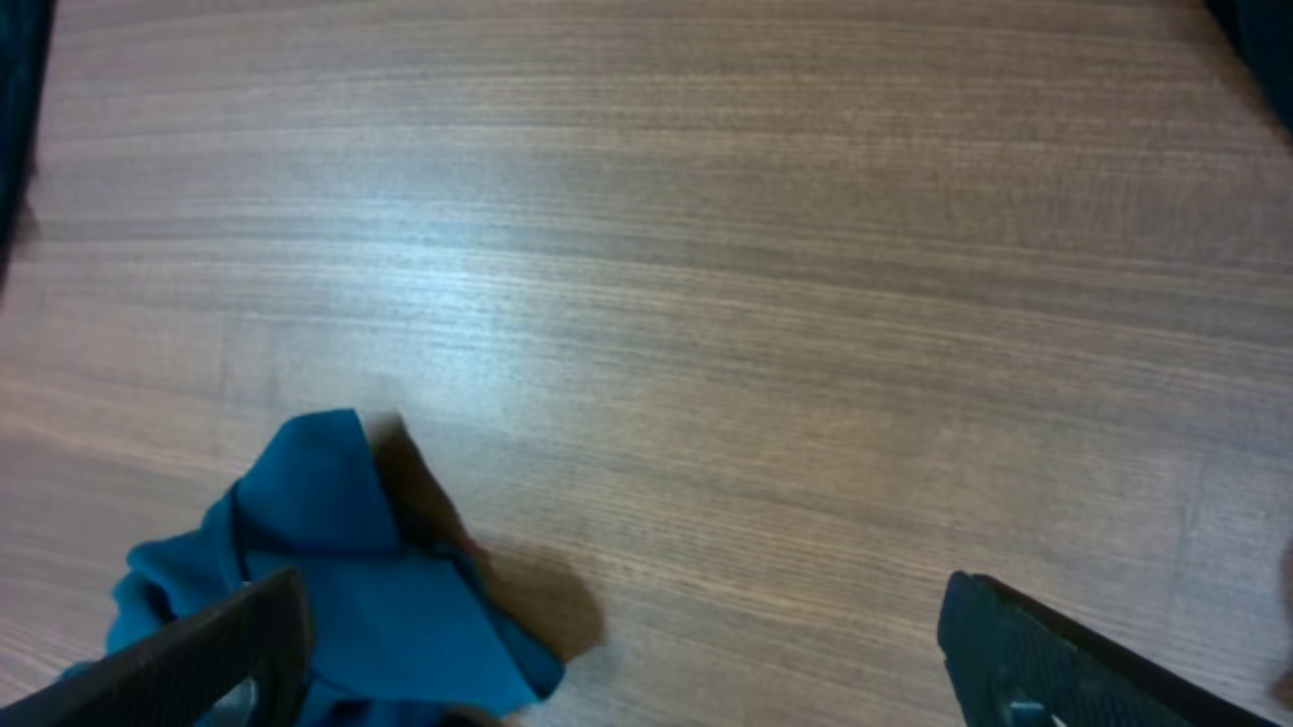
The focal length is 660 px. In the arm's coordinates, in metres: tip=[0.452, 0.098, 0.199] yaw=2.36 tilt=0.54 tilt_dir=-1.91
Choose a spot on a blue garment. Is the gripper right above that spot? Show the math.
Blue garment: at (346, 566)
Spot straight below the gripper: (756, 462)
Gap right in the image: about -0.192 m
Gap up in the image: about -0.052 m
Image right, in the arm's axes = (cos(yaw), sin(yaw)) = (cos(2.36), sin(2.36)) = (-0.710, 0.704)
Image up, in the arm's axes = (-sin(yaw), cos(yaw)) = (-0.704, -0.710)
Move = gap right * image right + gap up * image up = -0.192 * (-0.710, 0.704) + (-0.052) * (-0.704, -0.710) = (0.173, -0.098) m
Target = tip + move = (0.452, 0.098) + (0.173, -0.098) = (0.625, 0.000) m
Distance to move = sqrt(0.173^2 + (-0.098)^2) = 0.199 m
Lined up (within 0.02 m)? 0.199 >= 0.02, so no
